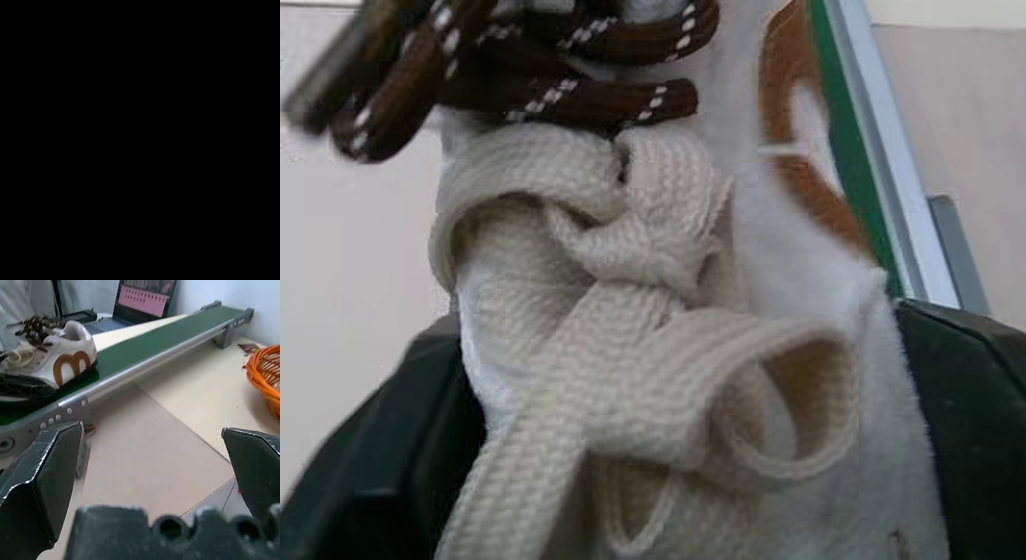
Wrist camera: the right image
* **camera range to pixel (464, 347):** 6.9 centimetres.
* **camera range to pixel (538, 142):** 6.6 centimetres.
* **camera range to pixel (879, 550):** 7.5 centimetres.
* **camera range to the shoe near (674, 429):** 5.6 centimetres.
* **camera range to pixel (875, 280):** 9.0 centimetres.
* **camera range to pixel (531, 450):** 5.9 centimetres.
